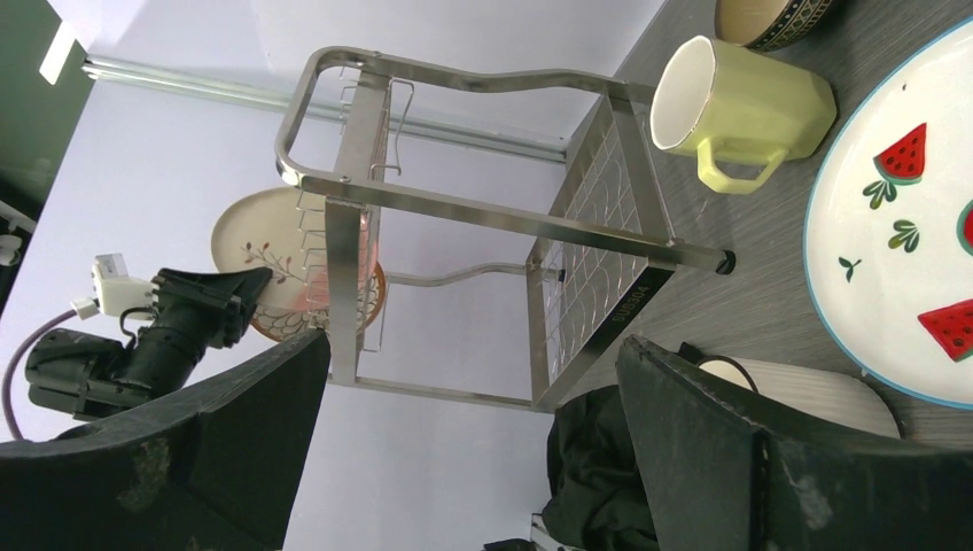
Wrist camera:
- If the gripper's shell got scuffed by the mug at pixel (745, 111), which side, left or right in the camera's view, would the scuff most likely be on?
= right
- After a quarter turn to the left, which edge would the mug be closer to, the bottom or top?
= top
